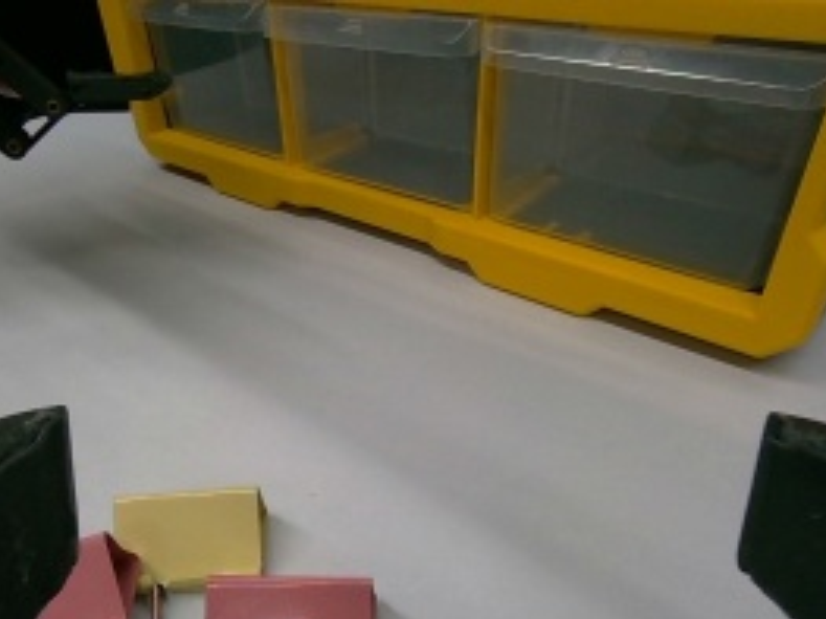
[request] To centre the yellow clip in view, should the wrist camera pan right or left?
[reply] left
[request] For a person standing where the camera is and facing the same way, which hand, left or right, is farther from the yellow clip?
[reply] right
